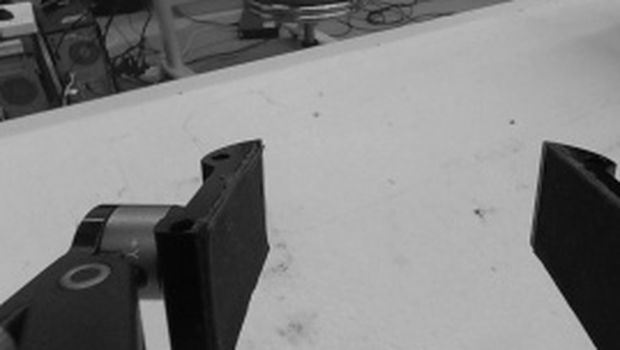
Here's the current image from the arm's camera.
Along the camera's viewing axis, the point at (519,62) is 44.8 centimeters out.
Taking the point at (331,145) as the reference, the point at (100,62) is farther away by 118.1 centimeters.
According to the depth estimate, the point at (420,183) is 31.2 centimeters from the camera.
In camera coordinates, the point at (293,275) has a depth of 25.9 centimeters.
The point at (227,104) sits 41.1 centimeters from the camera.
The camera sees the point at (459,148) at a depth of 34.1 centimeters.
